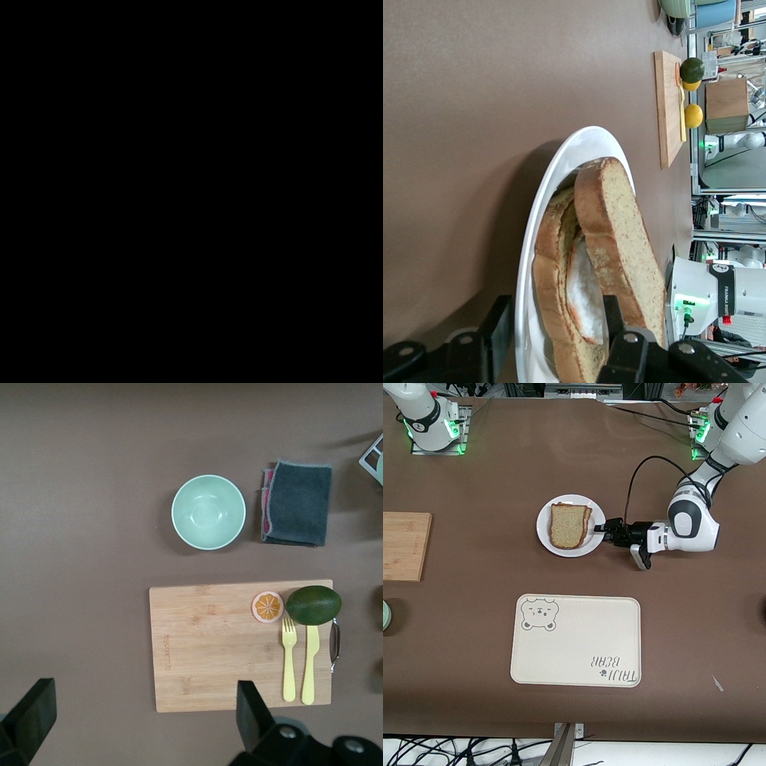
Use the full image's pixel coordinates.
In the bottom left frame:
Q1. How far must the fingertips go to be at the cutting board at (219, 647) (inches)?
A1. 17

